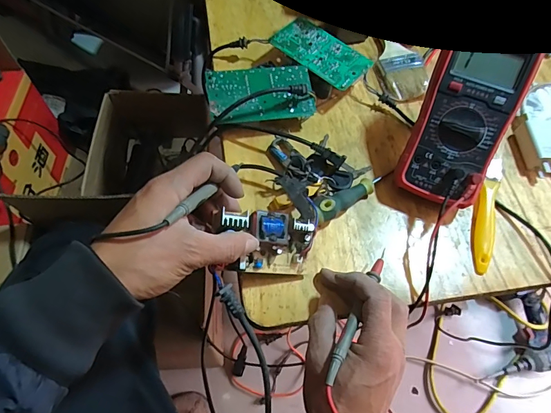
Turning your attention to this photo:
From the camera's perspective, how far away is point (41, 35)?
47.73 inches

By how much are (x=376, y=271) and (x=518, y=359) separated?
73.6cm

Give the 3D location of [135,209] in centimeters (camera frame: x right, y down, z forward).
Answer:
(-10.3, 0.2, 28.1)

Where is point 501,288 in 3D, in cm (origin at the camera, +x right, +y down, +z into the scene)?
(23.2, 8.4, 39.5)

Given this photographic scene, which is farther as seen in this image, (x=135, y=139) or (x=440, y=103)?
(x=135, y=139)

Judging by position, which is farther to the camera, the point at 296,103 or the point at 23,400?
the point at 296,103

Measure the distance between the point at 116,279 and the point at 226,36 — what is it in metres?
0.40

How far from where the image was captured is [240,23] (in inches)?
21.70

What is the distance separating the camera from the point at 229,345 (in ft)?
2.81

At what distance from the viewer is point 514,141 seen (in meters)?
0.48

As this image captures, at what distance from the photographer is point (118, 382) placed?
0.38 meters

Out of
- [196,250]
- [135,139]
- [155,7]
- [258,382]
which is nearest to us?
[196,250]

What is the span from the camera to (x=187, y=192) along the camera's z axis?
11.89 inches

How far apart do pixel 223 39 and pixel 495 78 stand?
34.0cm

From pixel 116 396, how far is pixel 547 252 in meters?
0.47

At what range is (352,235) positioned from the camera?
16.19 inches

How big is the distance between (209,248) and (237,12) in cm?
41.7

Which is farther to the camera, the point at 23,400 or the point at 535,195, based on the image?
the point at 535,195

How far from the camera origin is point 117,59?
4.185ft

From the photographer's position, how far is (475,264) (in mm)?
403

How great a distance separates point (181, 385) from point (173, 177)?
25.34 inches

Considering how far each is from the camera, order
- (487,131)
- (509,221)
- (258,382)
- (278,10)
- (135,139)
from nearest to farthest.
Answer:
(487,131), (509,221), (278,10), (258,382), (135,139)

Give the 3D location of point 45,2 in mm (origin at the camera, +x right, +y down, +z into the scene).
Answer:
(-632, -561, 1055)
